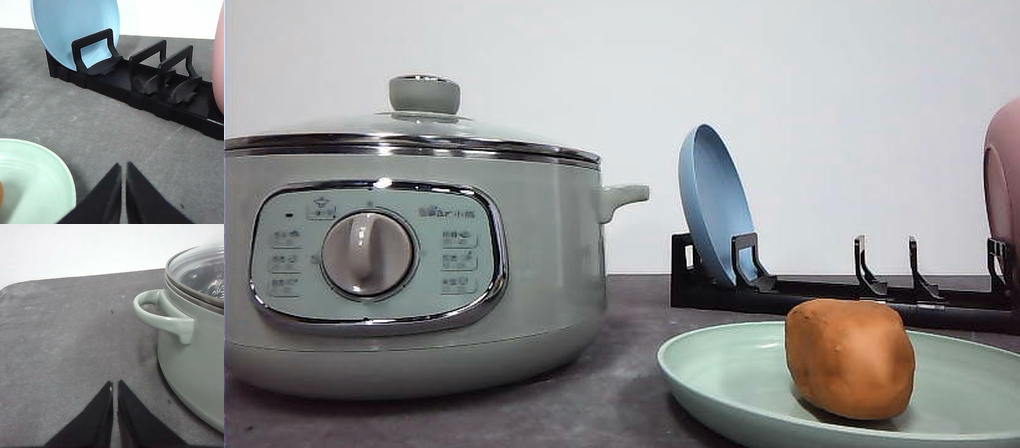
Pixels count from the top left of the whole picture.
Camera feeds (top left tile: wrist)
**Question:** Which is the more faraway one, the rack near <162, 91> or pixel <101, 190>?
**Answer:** My answer is the rack near <162, 91>.

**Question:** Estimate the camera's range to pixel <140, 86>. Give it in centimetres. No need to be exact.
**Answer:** Its depth is about 39 cm.

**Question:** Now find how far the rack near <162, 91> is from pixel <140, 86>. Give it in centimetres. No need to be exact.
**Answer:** 4 cm

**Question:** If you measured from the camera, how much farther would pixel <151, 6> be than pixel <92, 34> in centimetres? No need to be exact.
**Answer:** Pixel <151, 6> sits 20 cm further back.

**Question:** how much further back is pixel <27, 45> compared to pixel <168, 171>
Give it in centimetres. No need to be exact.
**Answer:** My estimate is 38 cm.

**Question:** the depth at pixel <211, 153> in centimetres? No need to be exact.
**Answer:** Estimated at 30 cm.

